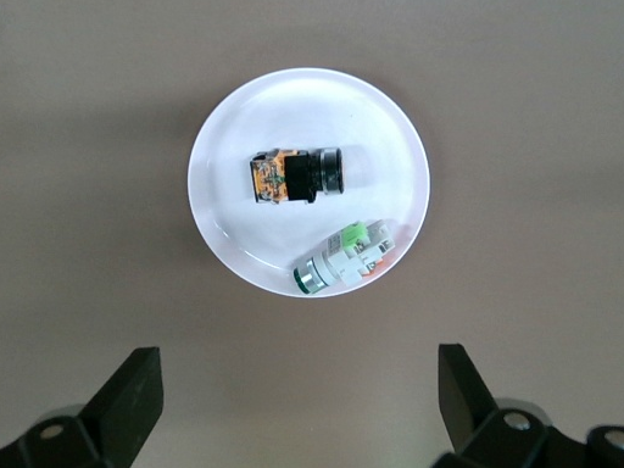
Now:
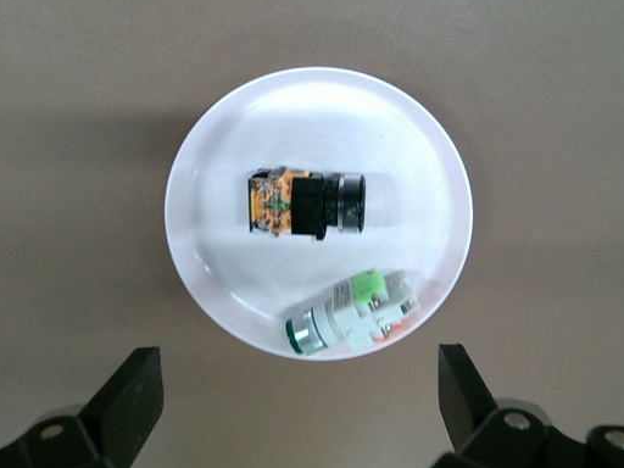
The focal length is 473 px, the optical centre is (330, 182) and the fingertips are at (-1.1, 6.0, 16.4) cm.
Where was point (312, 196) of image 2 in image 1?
[301, 169]
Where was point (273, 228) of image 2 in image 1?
[274, 197]
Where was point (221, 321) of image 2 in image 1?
[242, 274]
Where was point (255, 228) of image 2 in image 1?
[260, 199]
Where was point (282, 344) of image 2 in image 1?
[292, 287]
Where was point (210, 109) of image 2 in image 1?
[214, 110]
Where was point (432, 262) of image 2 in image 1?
[403, 211]
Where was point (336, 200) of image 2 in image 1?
[320, 170]
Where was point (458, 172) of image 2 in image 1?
[414, 138]
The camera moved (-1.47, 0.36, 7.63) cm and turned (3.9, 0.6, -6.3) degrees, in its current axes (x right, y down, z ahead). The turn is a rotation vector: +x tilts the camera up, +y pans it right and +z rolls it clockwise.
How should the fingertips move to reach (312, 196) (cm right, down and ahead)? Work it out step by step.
Same point in image 1: (301, 169)
Lens distortion: small
Corrected for the turn = (301, 169) rotated by (-3.9, -0.6, 6.3) degrees = (296, 198)
Disparity in x = 296 - 312 = -16 px
Pixels from centre = 296 - 330 = -34 px
Depth = (focal length · move right - pixels from centre · move ahead) / disparity = (473 · (-1.47) - (-34) · 7.63) / (-16) = (-695.31 - (-259.42)) / (-16) = -435.89 / (-16) = 27.2 cm
Right of the camera = (x - centre x) · depth / focal length = (312 - 330) · 27.2 / 473 = -1.0 cm
Down from the camera = (y - centre y) · depth / focal length = (196 - 182) · 27.2 / 473 = 0.8 cm
From the fingertips = (right, down, depth) - fingertips = (-1.0, 0.8, 27.2) - (-1.1, 6.0, 16.4) = (0.1, -5.2, 10.8) cm
Between the fingers? no
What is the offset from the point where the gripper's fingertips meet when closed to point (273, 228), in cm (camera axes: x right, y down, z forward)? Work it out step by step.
Same point in image 1: (274, 197)
Lens distortion: small
Corrected for the turn = (274, 197) rotated by (-3.9, -0.6, 6.3) degrees = (266, 223)
Disparity in x = 266 - 273 = -7 px, too small to triangulate
Depth by eye ≈ 27.0 cm
Right of the camera = (x - centre x) · depth / focal length = (273 - 330) · 27.0 / 473 = -3.3 cm
Down from the camera = (y - centre y) · depth / focal length = (228 - 182) · 27.0 / 473 = 2.6 cm
From the fingertips = (right, down, depth) - fingertips = (-3.3, 2.6, 27.0) - (-1.1, 6.0, 16.4) = (-2.2, -3.4, 10.6) cm
Between the fingers? no
